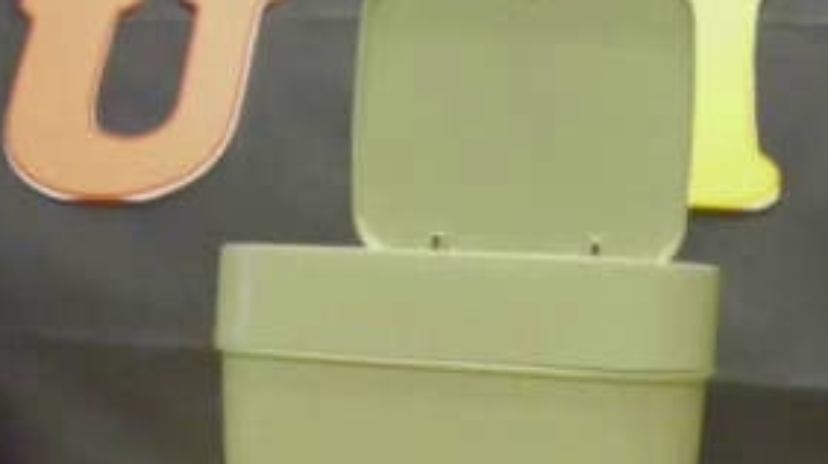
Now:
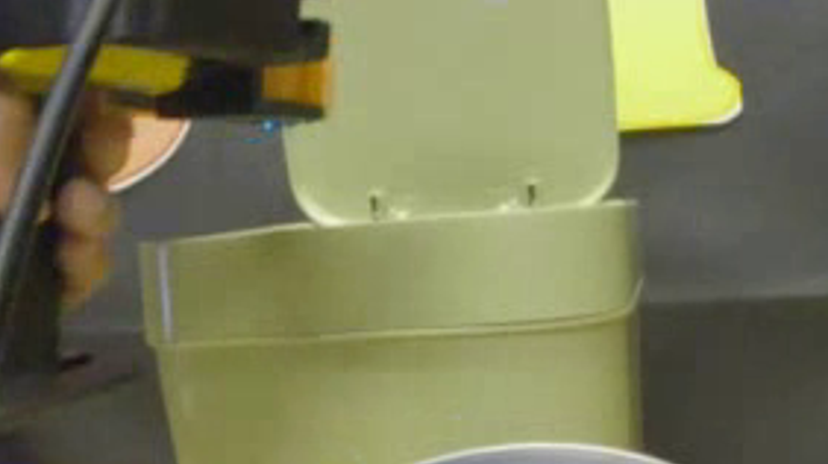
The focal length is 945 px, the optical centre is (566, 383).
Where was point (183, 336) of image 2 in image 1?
[253, 341]
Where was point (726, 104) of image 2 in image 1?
[764, 191]
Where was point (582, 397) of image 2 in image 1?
[648, 448]
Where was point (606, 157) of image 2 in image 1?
[674, 221]
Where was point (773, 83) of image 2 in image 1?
[811, 175]
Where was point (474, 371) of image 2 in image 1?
[546, 413]
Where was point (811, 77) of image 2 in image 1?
out of view
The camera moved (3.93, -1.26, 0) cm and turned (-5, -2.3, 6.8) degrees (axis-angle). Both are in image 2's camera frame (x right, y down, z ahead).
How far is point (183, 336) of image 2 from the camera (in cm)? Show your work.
Same point in image 1: (253, 341)
Lens distortion: too large to triangulate
Depth ≈ 34.3 cm
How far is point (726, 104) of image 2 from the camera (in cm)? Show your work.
Same point in image 1: (764, 191)
Lens distortion: too large to triangulate
Depth ≈ 78.0 cm
